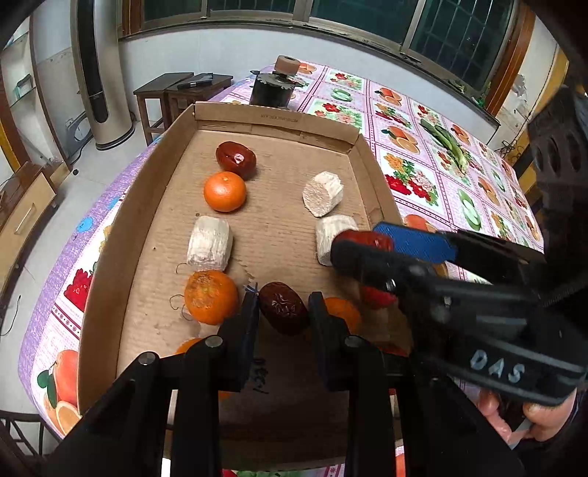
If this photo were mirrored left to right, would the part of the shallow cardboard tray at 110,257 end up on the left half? no
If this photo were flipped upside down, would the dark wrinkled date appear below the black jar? no
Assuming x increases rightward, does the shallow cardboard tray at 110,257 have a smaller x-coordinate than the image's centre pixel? yes
